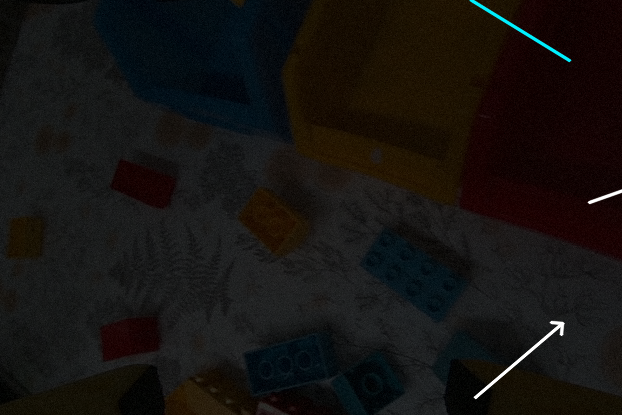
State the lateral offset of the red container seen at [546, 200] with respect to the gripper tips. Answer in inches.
From here, 5 in right.
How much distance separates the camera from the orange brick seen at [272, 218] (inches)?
Roughly 12 in.
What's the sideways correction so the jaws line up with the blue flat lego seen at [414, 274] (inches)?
Roughly 3 in right for the blue flat lego seen at [414, 274].
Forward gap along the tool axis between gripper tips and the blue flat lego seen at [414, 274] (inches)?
Approx. 6 in.
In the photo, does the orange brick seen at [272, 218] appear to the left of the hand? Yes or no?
yes
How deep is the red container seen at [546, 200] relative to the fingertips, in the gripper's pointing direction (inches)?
Approximately 5 in.
